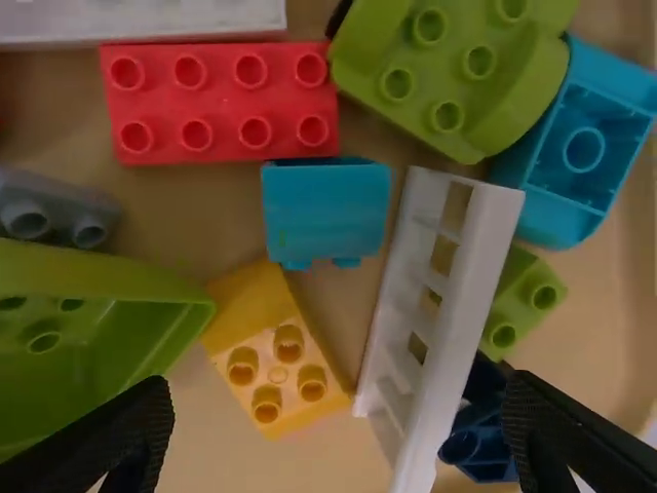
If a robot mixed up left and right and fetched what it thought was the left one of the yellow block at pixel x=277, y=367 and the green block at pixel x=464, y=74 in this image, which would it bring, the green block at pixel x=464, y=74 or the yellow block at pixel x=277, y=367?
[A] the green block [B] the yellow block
[A]

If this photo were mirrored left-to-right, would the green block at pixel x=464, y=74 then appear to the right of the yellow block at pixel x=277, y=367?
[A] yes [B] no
[B]

